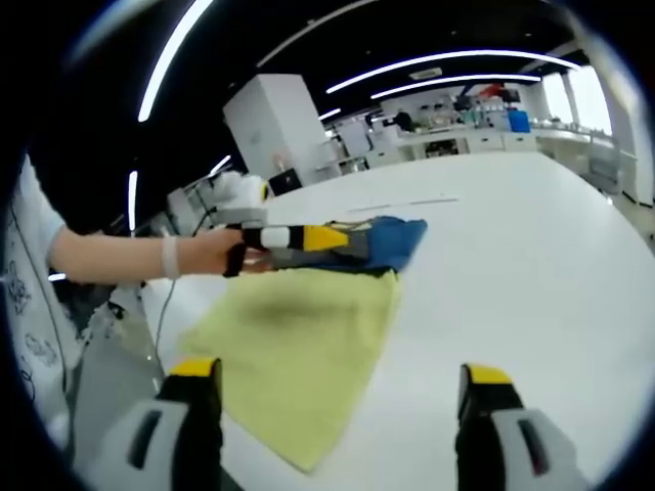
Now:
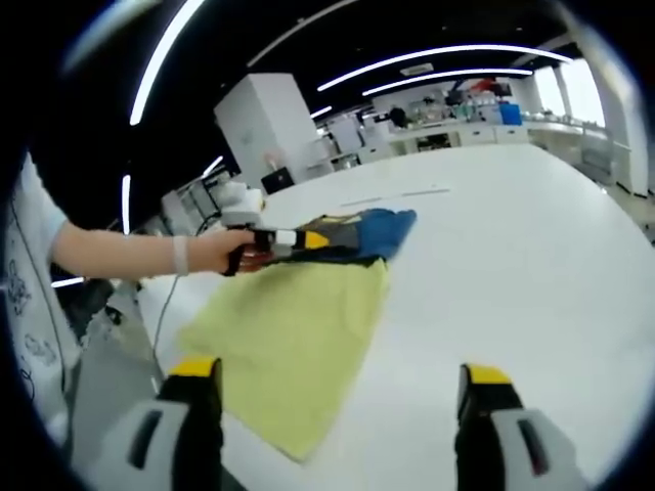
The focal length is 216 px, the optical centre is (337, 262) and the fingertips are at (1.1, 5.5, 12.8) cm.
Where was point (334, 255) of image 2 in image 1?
[343, 264]
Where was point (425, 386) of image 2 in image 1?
[433, 396]
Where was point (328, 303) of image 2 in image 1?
[337, 312]
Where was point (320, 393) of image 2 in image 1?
[328, 403]
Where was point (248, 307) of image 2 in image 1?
[253, 312]
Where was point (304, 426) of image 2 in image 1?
[310, 435]
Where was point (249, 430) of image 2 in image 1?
[251, 435]
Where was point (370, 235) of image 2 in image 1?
[382, 243]
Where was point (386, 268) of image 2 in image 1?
[397, 279]
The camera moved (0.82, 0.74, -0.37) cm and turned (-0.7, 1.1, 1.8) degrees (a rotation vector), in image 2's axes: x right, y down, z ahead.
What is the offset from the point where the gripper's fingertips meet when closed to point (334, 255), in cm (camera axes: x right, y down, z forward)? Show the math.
Same point in image 1: (343, 264)
Lens distortion: small
Without the rotation = (343, 264) rotated by (0.7, -1.1, -1.8) degrees = (339, 261)
Shift in y = 261 − 255 = 6 px, too small to triangulate
Depth by eye ≈ 34.4 cm
Right of the camera = (x − centre x) × depth / focal length = (334 − 337) × 34.4 / 216 = -0.5 cm
Down from the camera = (y − centre y) × depth / focal length = (255 − 262) × 34.4 / 216 = -1.1 cm
From the fingertips = (right, down, depth) − fingertips = (-0.5, -1.1, 34.4) − (1.1, 5.5, 12.8) = (-1.6, -6.6, 21.6) cm
If I closed now, would that point be between the fingertips? no
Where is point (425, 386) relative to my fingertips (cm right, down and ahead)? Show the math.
Same point in image 1: (433, 396)
Lens distortion: too large to triangulate
Depth by eye ≈ 14.0 cm
Right of the camera ≈ 6.9 cm
Down from the camera ≈ 9.7 cm
From the fingertips = (right, down, depth) − fingertips = (6.9, 9.7, 14.0) − (1.1, 5.5, 12.8) = (5.8, 4.2, 1.2) cm
If I closed now, would that point be between the fingertips? no
